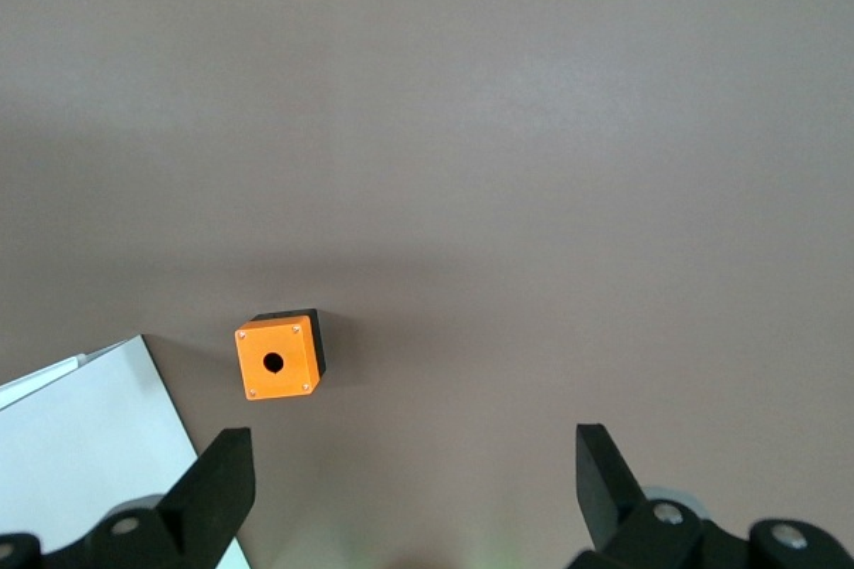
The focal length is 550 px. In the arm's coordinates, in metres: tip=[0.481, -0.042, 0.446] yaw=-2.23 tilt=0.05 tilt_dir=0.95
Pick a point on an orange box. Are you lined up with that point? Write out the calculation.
Orange box: pixel (279, 346)
Spot straight below the gripper: (459, 241)
Offset right in the image ~ -0.186 m
Offset up in the image ~ -0.098 m
Image right, in the arm's axes = (cos(yaw), sin(yaw)) = (cos(-2.23), sin(-2.23)) = (-0.612, -0.790)
Image up, in the arm's axes = (-sin(yaw), cos(yaw)) = (0.790, -0.612)
Move = offset right * image right + offset up * image up = -0.186 * (-0.612, -0.790) + (-0.098) * (0.790, -0.612) = (0.036, 0.207) m
New position = tip + move = (0.481, -0.042) + (0.036, 0.207) = (0.517, 0.165) m
Distance to move = sqrt(0.036**2 + 0.207**2) = 0.210 m
Lined up (within 0.02 m)? 0.210 >= 0.02, so no
